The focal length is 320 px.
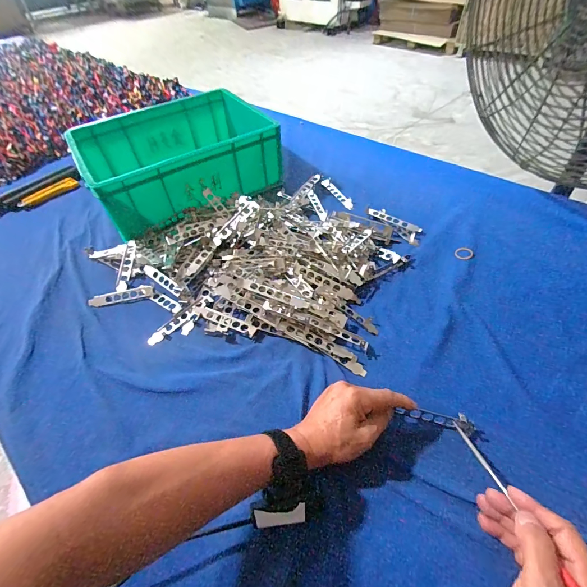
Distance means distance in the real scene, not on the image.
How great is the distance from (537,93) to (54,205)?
107.1 cm

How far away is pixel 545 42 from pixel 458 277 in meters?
0.40

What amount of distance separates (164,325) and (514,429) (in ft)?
1.72

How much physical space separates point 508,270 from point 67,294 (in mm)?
812

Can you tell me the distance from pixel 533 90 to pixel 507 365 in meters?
0.49

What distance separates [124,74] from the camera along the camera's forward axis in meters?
1.38

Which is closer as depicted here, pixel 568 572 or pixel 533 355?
pixel 568 572

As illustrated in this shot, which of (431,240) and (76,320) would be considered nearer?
(76,320)

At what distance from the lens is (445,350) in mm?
474

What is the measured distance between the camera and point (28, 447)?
0.43m

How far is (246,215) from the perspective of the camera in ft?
2.05

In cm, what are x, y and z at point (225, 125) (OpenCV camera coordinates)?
(-19.3, -47.5, 90.9)

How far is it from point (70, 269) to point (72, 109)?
0.87 m

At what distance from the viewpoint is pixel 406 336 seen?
0.49 meters

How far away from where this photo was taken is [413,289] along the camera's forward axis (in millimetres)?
555

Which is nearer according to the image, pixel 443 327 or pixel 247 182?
pixel 443 327

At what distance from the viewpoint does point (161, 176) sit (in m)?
0.63

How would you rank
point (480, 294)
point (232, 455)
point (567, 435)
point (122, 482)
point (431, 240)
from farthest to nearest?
point (431, 240), point (480, 294), point (567, 435), point (232, 455), point (122, 482)

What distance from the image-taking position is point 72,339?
54.0cm

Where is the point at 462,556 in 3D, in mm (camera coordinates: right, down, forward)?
(168, 261, 319)

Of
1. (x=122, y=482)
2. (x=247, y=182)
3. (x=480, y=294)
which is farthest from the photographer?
(x=247, y=182)

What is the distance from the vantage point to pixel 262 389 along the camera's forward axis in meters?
0.45

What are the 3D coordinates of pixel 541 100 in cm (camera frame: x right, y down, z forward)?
(43.5, -33.9, 56.4)
